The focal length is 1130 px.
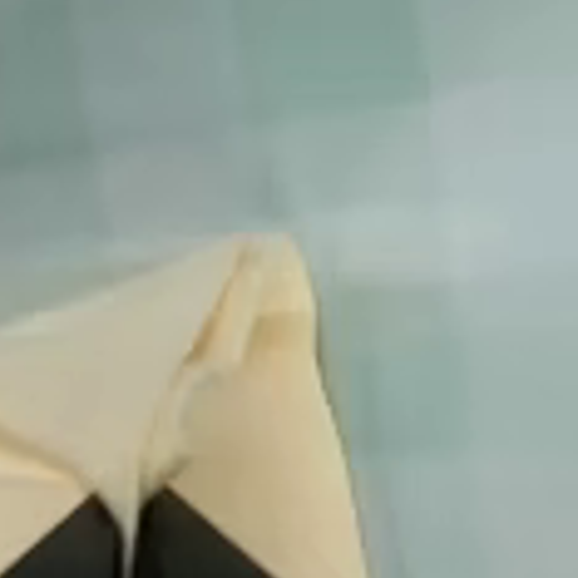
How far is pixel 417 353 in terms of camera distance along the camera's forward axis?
26.2cm

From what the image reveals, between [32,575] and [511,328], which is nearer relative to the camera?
[32,575]

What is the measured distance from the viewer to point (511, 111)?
24.7 centimetres

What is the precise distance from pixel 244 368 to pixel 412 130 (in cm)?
6.7

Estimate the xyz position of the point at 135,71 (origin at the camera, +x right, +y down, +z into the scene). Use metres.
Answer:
(-0.037, -0.053, 0.272)

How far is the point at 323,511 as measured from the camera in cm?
26.9

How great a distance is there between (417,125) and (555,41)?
0.032 m

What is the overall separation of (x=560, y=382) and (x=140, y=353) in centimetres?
9.6

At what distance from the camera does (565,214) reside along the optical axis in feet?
0.812

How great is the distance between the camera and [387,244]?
26.0 cm

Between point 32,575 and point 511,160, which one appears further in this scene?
point 511,160

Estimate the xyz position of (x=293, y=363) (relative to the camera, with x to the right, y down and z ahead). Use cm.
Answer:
(0.1, 1.7, 26.9)

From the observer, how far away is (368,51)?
0.834 feet

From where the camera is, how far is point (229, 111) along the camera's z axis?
0.874 feet

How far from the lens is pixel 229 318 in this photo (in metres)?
0.270

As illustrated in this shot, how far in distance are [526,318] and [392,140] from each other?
0.048 metres

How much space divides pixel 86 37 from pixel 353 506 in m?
0.131

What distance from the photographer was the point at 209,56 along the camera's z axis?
266 mm

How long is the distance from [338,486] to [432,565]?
2.8 cm

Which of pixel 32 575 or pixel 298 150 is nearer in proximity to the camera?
pixel 32 575

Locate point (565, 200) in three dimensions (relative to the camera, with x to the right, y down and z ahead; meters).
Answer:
(0.057, -0.018, 0.247)
